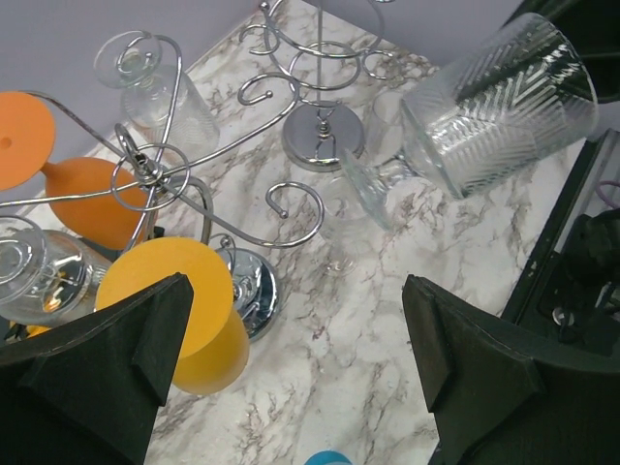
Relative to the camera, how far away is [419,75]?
757 mm

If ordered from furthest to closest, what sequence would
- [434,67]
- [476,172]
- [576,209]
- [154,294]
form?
[434,67], [576,209], [476,172], [154,294]

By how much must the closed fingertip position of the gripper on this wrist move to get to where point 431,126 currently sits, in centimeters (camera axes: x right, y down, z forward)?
(6.4, -7.2, 3.2)

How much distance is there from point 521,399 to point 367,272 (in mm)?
517

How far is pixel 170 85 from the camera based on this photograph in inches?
12.49

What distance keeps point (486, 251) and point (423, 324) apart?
1.736 ft

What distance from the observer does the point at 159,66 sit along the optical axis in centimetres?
30.7

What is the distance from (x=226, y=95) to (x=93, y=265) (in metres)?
0.51

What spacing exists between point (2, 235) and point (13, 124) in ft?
0.28

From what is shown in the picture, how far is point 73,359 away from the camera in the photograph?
7.9 centimetres

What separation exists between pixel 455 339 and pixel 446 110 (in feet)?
0.39

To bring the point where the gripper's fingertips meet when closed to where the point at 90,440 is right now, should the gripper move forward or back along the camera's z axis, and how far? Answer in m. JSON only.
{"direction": "back", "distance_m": 0.064}

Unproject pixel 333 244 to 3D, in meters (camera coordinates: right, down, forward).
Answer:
(0.032, 0.012, 0.599)

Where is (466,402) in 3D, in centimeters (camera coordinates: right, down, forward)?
(3.9, 4.2, 9.5)

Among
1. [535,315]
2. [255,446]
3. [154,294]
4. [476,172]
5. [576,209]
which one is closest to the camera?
[154,294]

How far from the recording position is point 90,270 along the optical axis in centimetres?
29.3

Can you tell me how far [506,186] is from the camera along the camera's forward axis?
65.5 centimetres

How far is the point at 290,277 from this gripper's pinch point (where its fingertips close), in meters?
0.43

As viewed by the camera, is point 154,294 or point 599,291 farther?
point 599,291

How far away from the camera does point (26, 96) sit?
0.873 feet

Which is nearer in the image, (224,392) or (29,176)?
(29,176)

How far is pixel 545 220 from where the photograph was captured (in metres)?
0.63

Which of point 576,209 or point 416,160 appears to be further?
point 576,209

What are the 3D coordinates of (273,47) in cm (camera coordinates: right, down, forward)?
(-7.9, -37.8, 75.5)

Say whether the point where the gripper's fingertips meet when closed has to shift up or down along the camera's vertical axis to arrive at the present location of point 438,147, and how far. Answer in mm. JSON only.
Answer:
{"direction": "up", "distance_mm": 62}

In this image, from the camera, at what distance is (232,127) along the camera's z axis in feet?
2.27

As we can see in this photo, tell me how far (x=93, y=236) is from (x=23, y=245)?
0.14 meters
